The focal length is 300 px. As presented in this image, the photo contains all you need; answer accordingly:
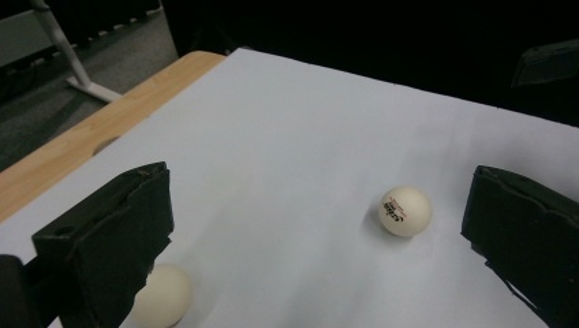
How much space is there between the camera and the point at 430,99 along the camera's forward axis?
374 millimetres

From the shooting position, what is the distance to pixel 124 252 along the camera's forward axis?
66mm

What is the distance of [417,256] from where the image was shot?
9.05 inches

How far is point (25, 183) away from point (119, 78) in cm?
150.6

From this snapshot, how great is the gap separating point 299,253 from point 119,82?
1687mm

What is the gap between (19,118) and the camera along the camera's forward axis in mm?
1365

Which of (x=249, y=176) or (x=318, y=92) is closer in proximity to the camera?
(x=249, y=176)

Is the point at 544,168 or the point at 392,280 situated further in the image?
the point at 544,168

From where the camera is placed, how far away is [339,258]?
0.23 m

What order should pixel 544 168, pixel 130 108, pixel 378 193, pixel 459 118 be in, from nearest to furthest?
pixel 378 193 < pixel 544 168 < pixel 459 118 < pixel 130 108

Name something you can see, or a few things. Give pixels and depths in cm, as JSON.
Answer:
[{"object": "printed ball", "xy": [406, 211], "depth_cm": 21.6}]

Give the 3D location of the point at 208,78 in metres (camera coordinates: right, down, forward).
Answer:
(-0.112, -0.119, 0.413)

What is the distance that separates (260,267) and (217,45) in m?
1.29

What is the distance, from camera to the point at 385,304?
0.21 meters

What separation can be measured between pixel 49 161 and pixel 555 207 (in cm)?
42.8

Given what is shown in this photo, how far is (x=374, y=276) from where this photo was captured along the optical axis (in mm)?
219

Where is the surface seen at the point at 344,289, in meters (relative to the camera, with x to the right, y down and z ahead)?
(0.041, 0.091, 0.213)

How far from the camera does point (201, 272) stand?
0.22m
